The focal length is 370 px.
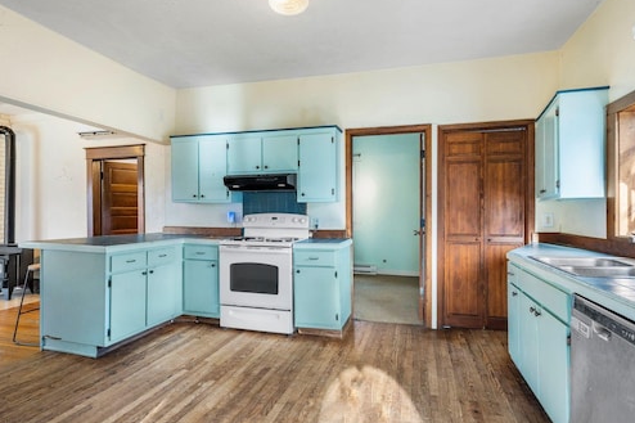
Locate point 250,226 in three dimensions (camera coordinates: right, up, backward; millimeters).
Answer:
(-751, -171, -4018)

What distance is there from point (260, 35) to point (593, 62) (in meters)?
2.61

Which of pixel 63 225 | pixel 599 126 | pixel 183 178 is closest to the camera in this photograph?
pixel 599 126

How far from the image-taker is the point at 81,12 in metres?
2.67

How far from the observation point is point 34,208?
521 cm

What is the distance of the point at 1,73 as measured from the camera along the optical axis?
254cm

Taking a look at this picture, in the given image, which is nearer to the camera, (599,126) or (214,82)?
(599,126)

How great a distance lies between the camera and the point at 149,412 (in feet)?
7.08

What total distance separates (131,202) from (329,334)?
3776 mm

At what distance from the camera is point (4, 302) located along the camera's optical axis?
4.49m

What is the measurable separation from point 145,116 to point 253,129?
1224 mm

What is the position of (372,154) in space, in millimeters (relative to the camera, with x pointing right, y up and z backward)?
(956, 1005, -6636)

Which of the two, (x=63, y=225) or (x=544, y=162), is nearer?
(x=544, y=162)

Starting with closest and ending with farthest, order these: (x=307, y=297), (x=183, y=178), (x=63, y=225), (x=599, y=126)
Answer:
(x=599, y=126) → (x=307, y=297) → (x=183, y=178) → (x=63, y=225)

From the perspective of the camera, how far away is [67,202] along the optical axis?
5.08 metres

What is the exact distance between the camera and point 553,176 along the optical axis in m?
2.82

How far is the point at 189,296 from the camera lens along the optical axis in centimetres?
384

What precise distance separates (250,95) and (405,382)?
3.39 m

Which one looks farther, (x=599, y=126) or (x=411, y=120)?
(x=411, y=120)

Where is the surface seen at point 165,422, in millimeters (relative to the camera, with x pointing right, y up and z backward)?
(-877, -1210, -2060)

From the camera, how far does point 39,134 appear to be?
17.0 feet

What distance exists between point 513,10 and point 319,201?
2230mm

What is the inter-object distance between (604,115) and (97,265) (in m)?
3.93
